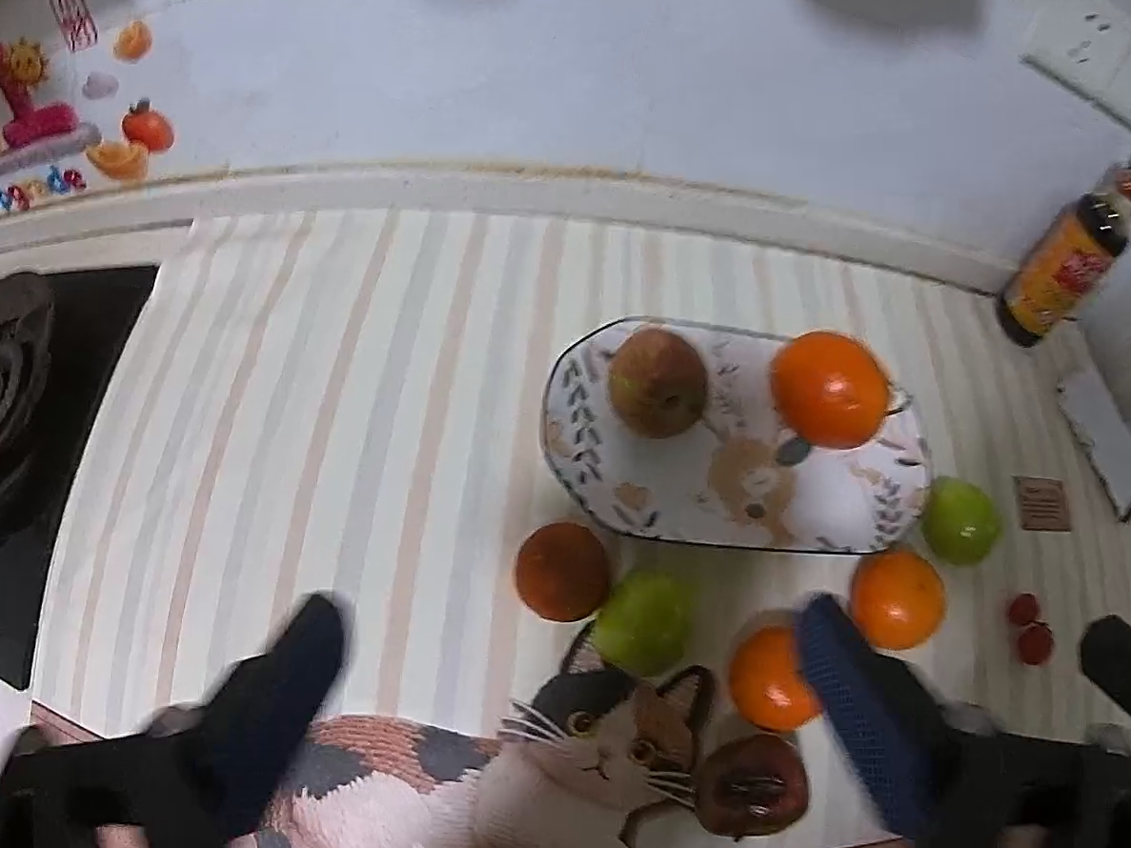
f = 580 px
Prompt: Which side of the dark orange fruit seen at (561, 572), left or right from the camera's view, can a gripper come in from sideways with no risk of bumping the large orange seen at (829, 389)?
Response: left

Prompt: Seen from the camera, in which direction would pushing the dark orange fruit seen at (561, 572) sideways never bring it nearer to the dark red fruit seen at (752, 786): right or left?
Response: left

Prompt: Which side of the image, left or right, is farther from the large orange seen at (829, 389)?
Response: left

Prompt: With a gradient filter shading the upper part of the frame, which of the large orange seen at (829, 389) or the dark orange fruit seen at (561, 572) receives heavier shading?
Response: the large orange

